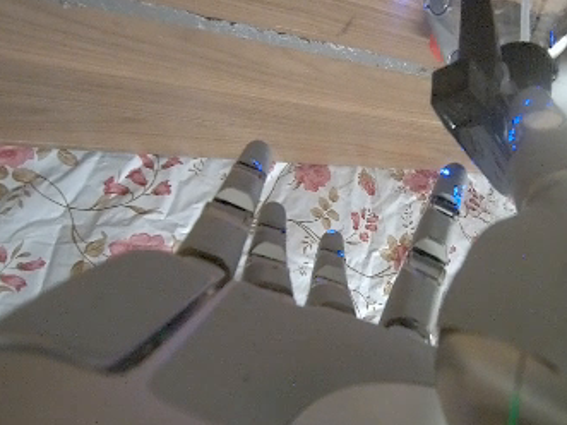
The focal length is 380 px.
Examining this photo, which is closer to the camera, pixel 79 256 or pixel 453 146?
pixel 79 256

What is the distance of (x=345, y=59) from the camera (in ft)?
1.30

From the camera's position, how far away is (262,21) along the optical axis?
348 mm

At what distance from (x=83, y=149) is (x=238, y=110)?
0.21 meters

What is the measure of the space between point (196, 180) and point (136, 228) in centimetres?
9.5

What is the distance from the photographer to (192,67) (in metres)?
0.41

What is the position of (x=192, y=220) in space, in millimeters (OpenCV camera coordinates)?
(-114, 10, 574)

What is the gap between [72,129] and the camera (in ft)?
1.68

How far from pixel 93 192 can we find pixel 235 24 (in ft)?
1.00

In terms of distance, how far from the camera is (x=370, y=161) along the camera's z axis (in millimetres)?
654

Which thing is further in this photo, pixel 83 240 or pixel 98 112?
pixel 83 240

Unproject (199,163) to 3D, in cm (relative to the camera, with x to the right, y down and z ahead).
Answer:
(-10.9, -6.4, 59.9)

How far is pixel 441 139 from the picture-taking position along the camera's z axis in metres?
0.58

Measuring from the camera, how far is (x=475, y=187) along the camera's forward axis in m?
0.74

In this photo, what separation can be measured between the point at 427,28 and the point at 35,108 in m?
0.40

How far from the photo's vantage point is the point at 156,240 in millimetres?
556

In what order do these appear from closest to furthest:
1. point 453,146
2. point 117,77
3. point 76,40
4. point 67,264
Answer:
1. point 76,40
2. point 117,77
3. point 67,264
4. point 453,146
